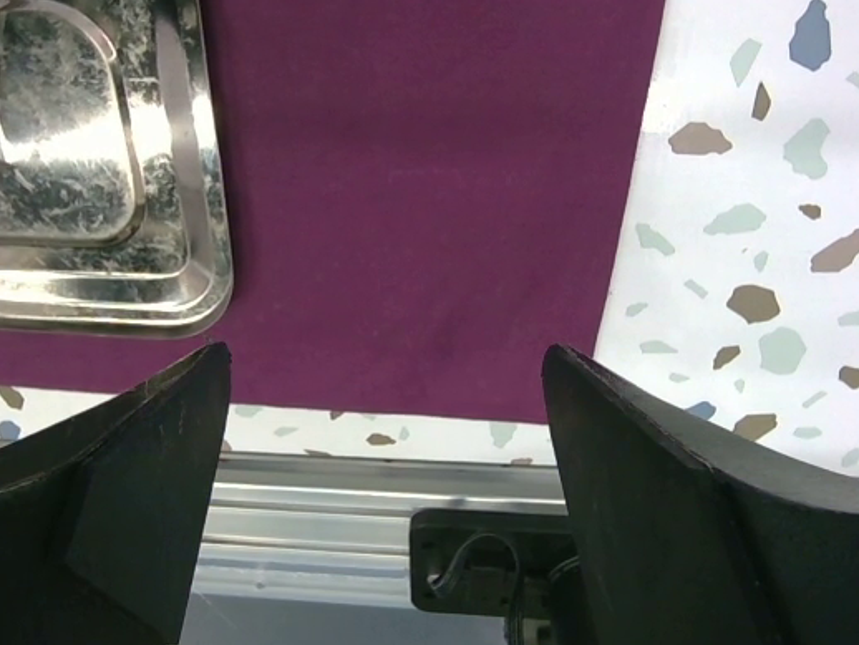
* **fingertips to the tray located at (x=106, y=239) along approach axis:** 9.8 centimetres
* **side offset from the gripper to the maroon cloth located at (x=431, y=40):** Right: 1.4 centimetres
* **forward reach from the gripper tips to the maroon cloth located at (x=431, y=40):** 11.3 centimetres
* **the tray located at (x=106, y=239) horizontal side vs hand:** Left
